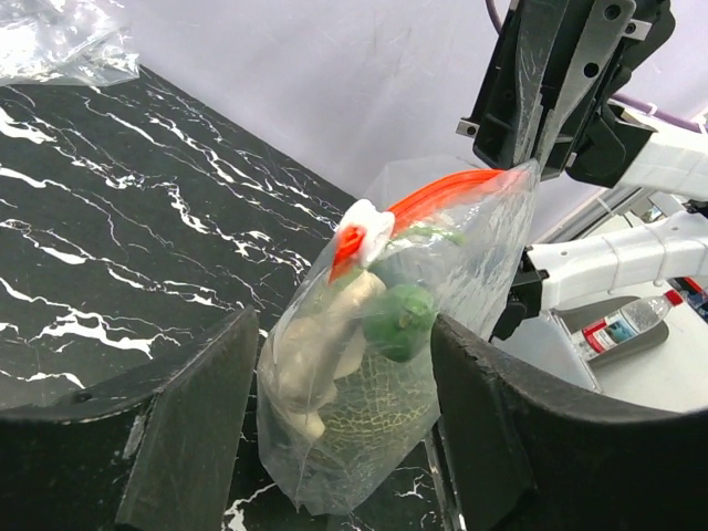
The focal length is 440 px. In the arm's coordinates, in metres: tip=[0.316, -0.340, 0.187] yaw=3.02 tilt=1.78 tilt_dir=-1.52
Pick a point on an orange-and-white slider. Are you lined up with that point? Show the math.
Orange-and-white slider: at (365, 231)
Spot straight below the gripper: (142, 512)
Offset right in the picture ≈ -0.007 m, ignoring height (the point only appears right of the landing spot because of the viewpoint)
Offset up in the picture ≈ 0.025 m
Picture right, in the arm's axes = (cos(yaw), sin(yaw)) = (cos(3.02), sin(3.02)) = (-0.993, 0.121)
Picture up, in the arm's axes = (-sin(yaw), cos(yaw)) = (-0.121, -0.993)
Move = offset right × picture right + offset up × picture up = -0.007 × (-0.993, 0.121) + 0.025 × (-0.121, -0.993) = (0.004, -0.026) m
Target = tip + move = (0.316, -0.340) + (0.004, -0.026) = (0.320, -0.366) m
Length of the move = √(0.004² + (-0.026)²) = 0.026 m
Lined up (within 0.02 m)? 0.026 ≥ 0.02, so no
